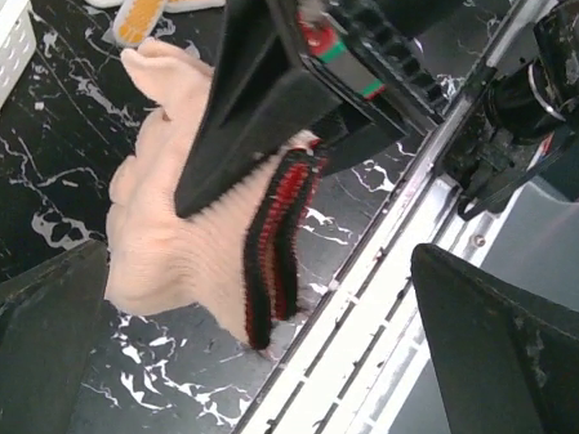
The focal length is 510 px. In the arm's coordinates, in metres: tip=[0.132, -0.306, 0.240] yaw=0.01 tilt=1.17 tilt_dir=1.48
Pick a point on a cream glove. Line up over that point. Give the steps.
Cream glove: at (226, 258)
Where the gripper would land: (249, 261)
Offset right in the picture ≈ -0.004 m
Offset up in the picture ≈ 0.004 m
Picture right, in the arm's axes = (cos(yaw), sin(yaw)) = (cos(0.01), sin(0.01)) = (1.000, 0.010)
Picture up, in the arm's axes = (-sin(yaw), cos(yaw)) = (-0.010, 1.000)
Move = offset right × picture right + offset up × picture up = -0.004 × (1.000, 0.010) + 0.004 × (-0.010, 1.000) = (-0.004, 0.004) m
New position = tip + move = (0.132, -0.306) + (-0.004, 0.004) = (0.128, -0.302) m
Length of the move = √((-0.004)² + 0.004²) = 0.006 m
Lined up before moving (within 0.02 m)? 0.006 < 0.02, so yes
